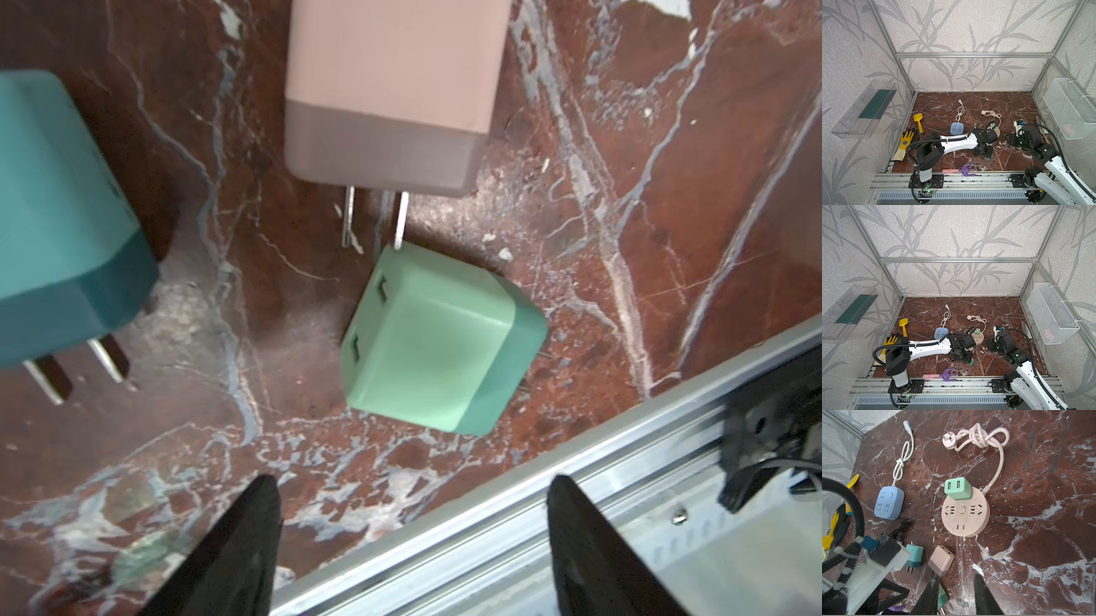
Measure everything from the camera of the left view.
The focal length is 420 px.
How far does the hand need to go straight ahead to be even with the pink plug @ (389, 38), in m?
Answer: approximately 0.023 m
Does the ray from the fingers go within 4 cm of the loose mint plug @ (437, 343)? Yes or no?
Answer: yes
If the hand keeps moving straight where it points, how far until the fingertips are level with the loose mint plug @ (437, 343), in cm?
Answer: approximately 2.4 cm
